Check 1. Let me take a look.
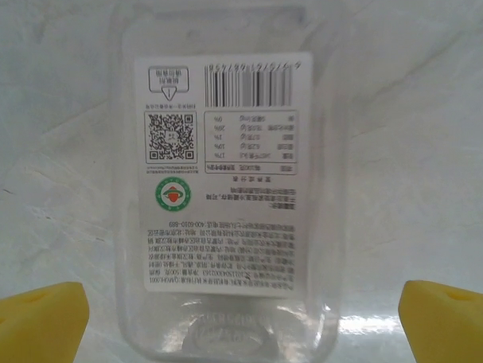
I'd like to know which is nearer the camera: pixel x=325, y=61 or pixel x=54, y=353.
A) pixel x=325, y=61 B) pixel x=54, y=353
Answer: B
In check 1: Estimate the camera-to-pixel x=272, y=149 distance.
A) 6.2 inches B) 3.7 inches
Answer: A
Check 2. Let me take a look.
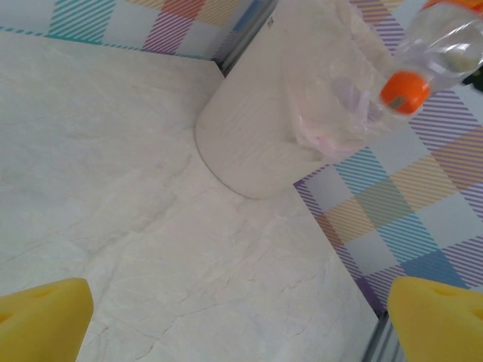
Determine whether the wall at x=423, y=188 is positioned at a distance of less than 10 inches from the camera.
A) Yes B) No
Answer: B
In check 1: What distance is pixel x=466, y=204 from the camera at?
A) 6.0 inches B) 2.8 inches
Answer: A
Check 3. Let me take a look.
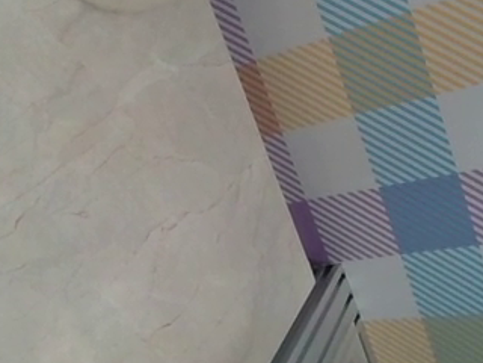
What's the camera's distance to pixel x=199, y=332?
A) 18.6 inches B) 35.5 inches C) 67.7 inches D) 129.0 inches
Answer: A
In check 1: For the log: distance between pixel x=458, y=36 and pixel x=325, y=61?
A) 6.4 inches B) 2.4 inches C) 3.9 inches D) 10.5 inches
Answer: B
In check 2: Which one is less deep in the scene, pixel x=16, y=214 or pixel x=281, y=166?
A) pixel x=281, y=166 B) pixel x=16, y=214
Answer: B
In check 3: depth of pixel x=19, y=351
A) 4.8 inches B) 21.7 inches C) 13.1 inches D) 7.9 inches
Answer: C
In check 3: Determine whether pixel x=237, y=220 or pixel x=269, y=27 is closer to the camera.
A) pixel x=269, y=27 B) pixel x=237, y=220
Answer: B
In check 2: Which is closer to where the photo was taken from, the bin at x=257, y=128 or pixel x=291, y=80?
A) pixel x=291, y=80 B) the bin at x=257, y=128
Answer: A
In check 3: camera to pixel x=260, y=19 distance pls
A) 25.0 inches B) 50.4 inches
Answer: A
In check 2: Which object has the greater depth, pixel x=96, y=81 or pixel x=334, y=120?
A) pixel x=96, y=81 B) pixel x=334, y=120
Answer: A
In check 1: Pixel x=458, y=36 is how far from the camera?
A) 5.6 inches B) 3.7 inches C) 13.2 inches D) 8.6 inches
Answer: A
